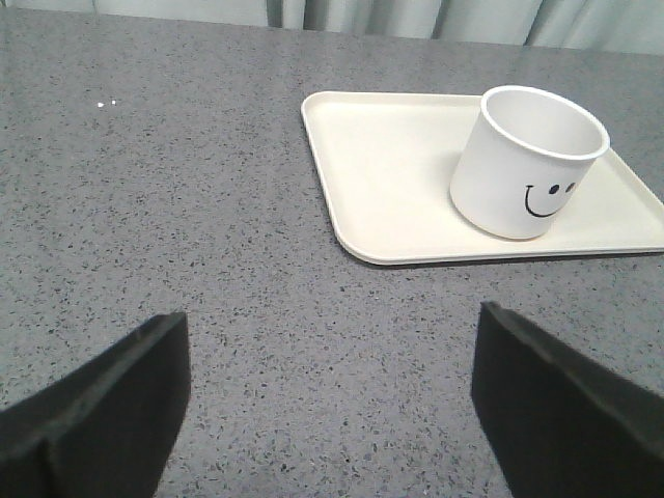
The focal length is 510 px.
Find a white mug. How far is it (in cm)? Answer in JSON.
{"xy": [550, 134], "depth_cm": 39.4}
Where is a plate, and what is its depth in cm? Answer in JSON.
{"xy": [386, 149], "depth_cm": 46.4}
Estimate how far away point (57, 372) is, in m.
0.273
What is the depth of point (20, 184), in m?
0.364
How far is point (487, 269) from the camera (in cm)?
37.8
